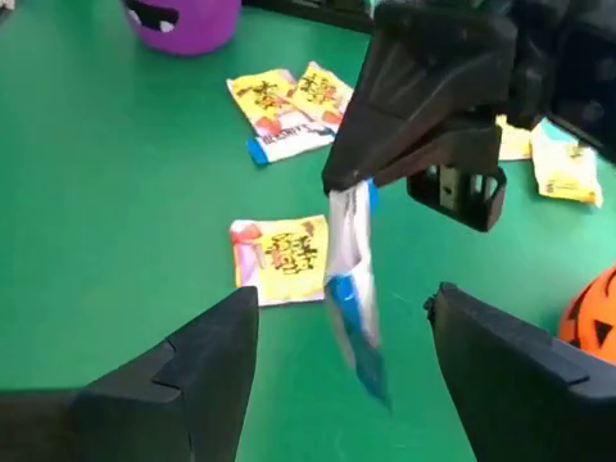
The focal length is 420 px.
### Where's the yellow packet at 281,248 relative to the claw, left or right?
left

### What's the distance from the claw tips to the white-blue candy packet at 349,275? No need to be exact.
3 centimetres

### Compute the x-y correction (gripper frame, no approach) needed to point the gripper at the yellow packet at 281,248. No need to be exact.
left by 3 centimetres / down by 8 centimetres

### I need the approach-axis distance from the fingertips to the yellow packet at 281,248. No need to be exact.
22 centimetres

